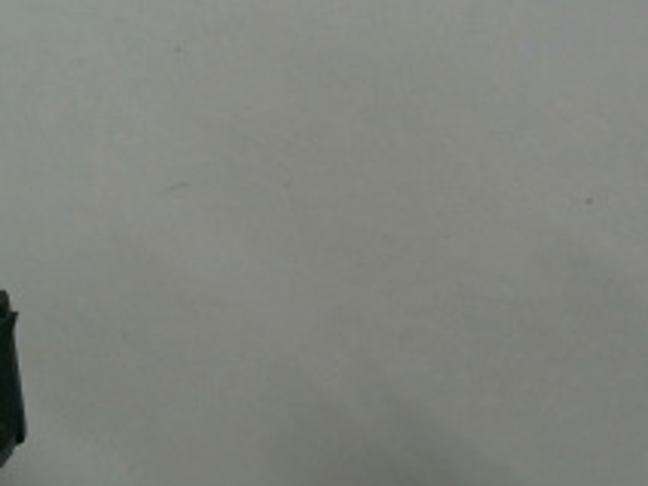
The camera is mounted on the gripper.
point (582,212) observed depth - 16.7 centimeters
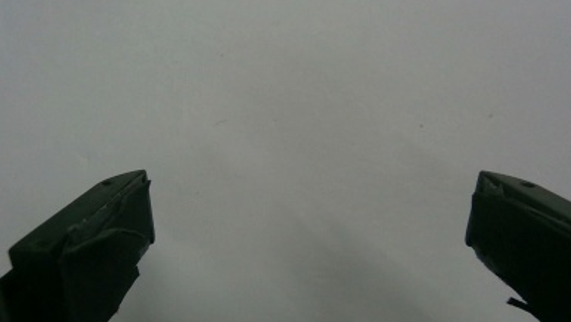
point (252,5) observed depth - 19.8 centimeters
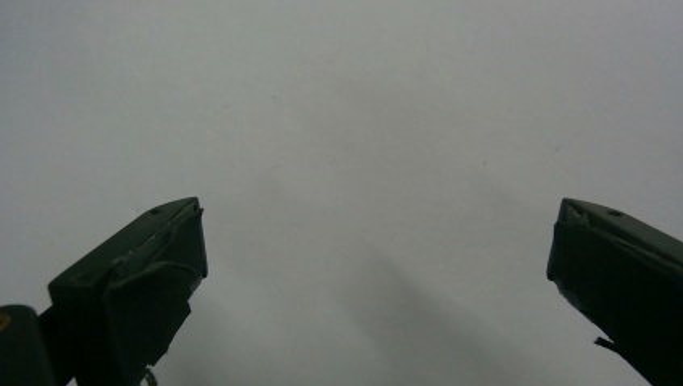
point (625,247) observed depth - 6.6 centimeters
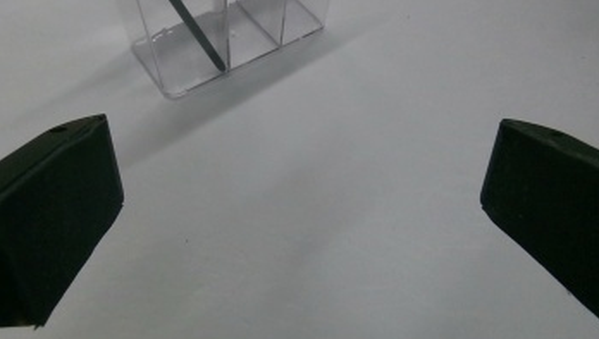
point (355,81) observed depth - 25.2 centimeters
